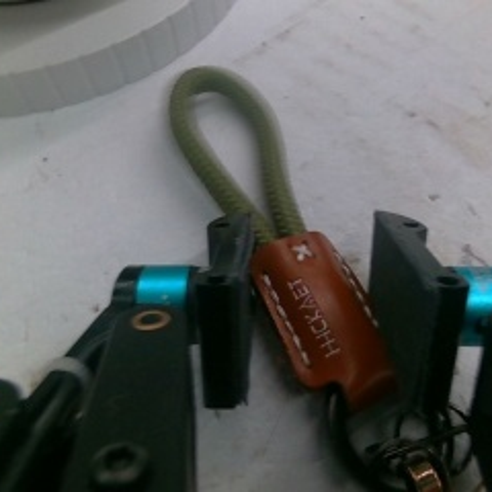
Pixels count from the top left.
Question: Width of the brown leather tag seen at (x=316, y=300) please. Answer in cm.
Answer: 1.9

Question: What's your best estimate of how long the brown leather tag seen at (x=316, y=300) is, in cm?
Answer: 3.6

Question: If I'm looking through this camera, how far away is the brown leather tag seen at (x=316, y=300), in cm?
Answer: 8.8

